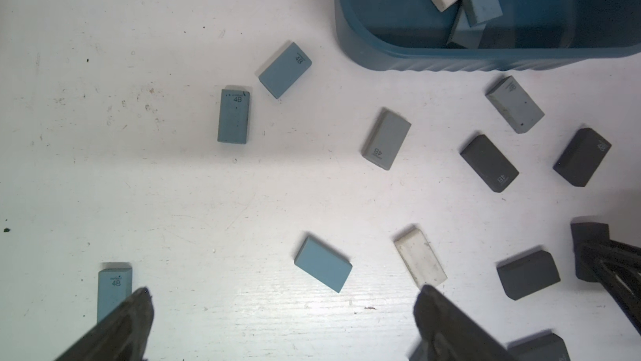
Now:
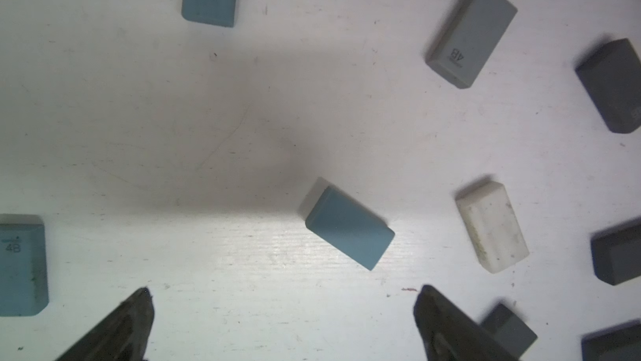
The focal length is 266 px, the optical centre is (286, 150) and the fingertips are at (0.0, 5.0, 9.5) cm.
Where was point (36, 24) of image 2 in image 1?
[137, 150]
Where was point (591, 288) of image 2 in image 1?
[505, 304]
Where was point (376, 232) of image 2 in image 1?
[340, 266]
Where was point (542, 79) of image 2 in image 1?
[439, 161]
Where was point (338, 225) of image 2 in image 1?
[315, 261]
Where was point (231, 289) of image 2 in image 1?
[247, 310]
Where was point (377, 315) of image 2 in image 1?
[349, 328]
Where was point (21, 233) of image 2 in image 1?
[122, 273]
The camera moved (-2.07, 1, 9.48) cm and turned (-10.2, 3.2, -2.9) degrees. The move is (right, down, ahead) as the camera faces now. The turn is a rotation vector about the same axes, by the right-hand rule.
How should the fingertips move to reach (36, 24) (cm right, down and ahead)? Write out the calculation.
Match in image 1: (137, 150)
Lens distortion: small
With the camera's turn undone = (137, 150) rotated by (10.2, -3.2, 2.9) degrees = (115, 93)
Shift in x = 115 - 36 = 79 px
Pixels from centre = 115 - 286 = -171 px
Depth = (focal length * move right - pixels from centre * move ahead) / shift = (266 * (-2.07) - (-171) * 9.48) / 79 = (-550.62 - (-1621.08)) / 79 = 1070.46 / 79 = 13.6 cm
Right of the camera ≈ -12.8 cm
Down from the camera ≈ -6.0 cm
Offset = (right, down, depth) - fingertips = (-12.8, -6.0, 13.6) - (0.0, 5.0, 9.5) = (-12.8, -11.0, 4.1) cm
Between the fingers? no
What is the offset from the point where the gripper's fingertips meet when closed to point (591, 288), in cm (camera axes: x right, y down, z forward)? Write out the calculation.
Match in image 1: (505, 304)
Lens distortion: small
With the camera's turn undone = (505, 304) rotated by (10.2, -3.2, 2.9) degrees = (459, 250)
Shift in x = 459 - 591 = -132 px
Pixels from centre = 459 - 286 = 173 px
Depth = (focal length * move right - pixels from centre * move ahead) / shift = (266 * (-2.07) - 173 * 9.48) / (-132) = (-550.62 - 1640.04) / (-132) = -2190.66 / (-132) = 16.6 cm
Right of the camera ≈ 19.2 cm
Down from the camera ≈ 8.1 cm
Offset = (right, down, depth) - fingertips = (19.2, 8.1, 16.6) - (0.0, 5.0, 9.5) = (19.2, 3.1, 7.1) cm
Between the fingers? no
